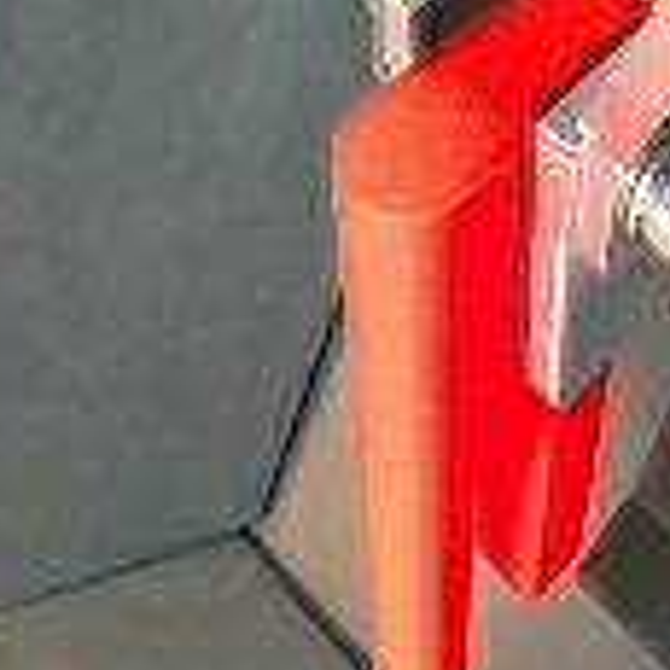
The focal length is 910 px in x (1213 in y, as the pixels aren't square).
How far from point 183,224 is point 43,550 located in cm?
16.3

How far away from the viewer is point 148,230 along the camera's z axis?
1.536 feet

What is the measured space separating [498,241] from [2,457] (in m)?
0.436

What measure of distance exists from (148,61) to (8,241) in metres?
0.096

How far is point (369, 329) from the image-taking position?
0.119 metres

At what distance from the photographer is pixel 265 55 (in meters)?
0.444

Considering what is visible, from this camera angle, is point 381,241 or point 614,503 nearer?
point 381,241

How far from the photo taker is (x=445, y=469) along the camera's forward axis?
13.2cm

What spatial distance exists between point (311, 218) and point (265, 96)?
0.049 metres

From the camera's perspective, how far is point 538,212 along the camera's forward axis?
115 mm

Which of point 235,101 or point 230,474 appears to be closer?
point 235,101

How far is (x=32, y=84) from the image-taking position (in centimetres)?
44.8

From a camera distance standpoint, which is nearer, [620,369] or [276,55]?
[620,369]

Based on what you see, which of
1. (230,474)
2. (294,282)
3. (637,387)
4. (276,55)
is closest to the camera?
(637,387)

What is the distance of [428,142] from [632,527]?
303 mm

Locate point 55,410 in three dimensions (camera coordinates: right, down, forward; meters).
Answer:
(-0.142, 0.031, 0.496)

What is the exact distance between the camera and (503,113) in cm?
11.4

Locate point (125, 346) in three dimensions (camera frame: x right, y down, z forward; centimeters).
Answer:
(-10.5, 0.6, 48.6)

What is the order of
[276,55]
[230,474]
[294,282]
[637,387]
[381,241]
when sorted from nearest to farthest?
[381,241], [637,387], [276,55], [294,282], [230,474]

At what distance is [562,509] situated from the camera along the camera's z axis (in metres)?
0.162

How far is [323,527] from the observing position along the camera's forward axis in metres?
0.499

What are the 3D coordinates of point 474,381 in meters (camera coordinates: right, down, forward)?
(0.020, 0.005, 0.126)

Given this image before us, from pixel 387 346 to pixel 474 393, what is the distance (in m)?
0.016
